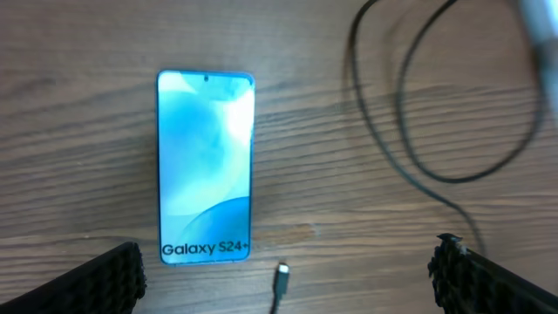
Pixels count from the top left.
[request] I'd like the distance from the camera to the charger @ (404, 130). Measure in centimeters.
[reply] 27.7cm
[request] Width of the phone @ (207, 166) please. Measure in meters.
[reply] 0.073m
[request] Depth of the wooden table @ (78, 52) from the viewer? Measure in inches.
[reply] 8.1in
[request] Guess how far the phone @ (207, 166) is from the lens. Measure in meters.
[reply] 0.229m
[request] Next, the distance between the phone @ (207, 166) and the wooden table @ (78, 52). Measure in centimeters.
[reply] 12.5cm
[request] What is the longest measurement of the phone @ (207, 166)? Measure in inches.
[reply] 6.1in
